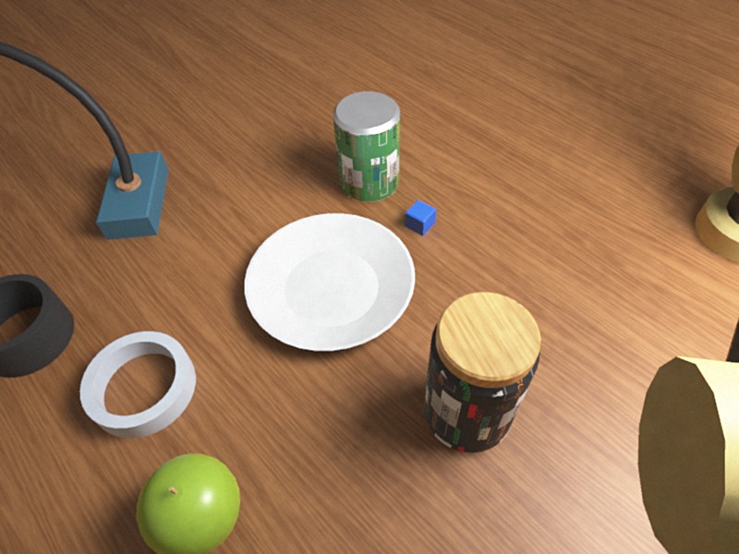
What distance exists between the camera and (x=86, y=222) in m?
0.66

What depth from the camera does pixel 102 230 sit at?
63.0cm

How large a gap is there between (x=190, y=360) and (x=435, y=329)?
0.863 feet

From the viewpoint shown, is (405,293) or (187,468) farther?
(405,293)

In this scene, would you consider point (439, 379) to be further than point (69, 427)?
No

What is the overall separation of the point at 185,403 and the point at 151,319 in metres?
0.11

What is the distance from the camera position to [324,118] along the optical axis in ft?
2.52

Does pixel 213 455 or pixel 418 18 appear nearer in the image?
pixel 213 455

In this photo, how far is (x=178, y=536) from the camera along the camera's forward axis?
392mm

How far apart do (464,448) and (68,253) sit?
19.36 inches

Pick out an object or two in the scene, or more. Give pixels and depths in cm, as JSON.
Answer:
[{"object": "cube", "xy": [420, 218], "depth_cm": 61.5}, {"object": "can", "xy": [368, 145], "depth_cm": 59.2}, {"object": "jar", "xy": [479, 369], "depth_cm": 37.4}, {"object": "plate", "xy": [329, 282], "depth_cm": 59.3}]

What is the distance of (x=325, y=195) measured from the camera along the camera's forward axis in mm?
678

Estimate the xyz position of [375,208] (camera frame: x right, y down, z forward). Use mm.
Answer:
(7, -83, 662)

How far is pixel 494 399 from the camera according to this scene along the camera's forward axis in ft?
1.27

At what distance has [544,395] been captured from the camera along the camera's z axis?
1.677 feet

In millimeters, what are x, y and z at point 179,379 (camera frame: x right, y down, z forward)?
(-176, 94, 507)

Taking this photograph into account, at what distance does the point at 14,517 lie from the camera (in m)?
0.46

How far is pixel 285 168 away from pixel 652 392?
0.57 m
